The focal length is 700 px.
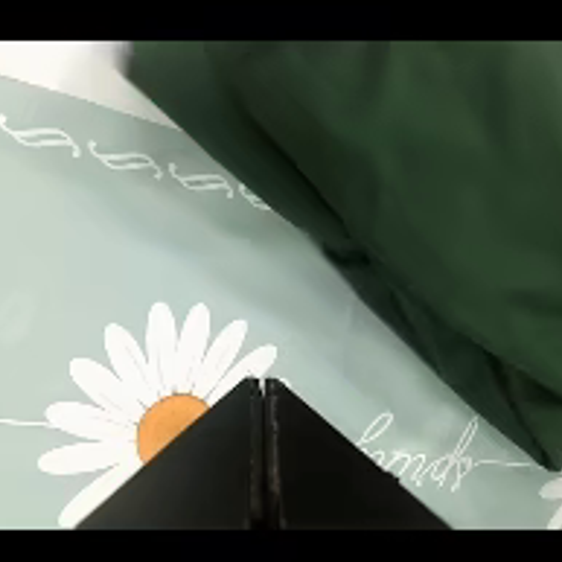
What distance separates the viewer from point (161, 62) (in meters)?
0.288

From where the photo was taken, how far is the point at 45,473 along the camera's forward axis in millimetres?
283

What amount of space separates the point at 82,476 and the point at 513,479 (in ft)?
0.850

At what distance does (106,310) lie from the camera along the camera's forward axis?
0.288 m

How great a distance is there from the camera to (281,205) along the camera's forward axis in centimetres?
32.2

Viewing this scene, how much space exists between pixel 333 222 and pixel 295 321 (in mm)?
51

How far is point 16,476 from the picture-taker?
0.911 ft

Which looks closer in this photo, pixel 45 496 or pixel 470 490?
pixel 45 496

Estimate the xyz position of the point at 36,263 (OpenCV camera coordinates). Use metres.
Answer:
(-0.096, -0.007, 0.273)

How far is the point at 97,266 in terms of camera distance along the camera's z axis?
284 mm

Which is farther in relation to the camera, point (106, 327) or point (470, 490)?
point (470, 490)

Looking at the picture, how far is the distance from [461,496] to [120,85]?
287 millimetres

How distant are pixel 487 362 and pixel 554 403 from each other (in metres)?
0.053

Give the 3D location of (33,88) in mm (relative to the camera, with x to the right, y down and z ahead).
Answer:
(-94, -73, 267)

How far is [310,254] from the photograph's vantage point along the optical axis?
1.094 ft

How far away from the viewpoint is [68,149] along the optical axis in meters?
0.275

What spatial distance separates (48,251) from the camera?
0.900ft

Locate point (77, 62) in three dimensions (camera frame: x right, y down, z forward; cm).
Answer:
(-7.9, -8.5, 27.3)

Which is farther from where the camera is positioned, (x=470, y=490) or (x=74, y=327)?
(x=470, y=490)

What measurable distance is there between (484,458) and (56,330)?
0.256 meters

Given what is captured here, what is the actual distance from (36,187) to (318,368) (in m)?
0.155
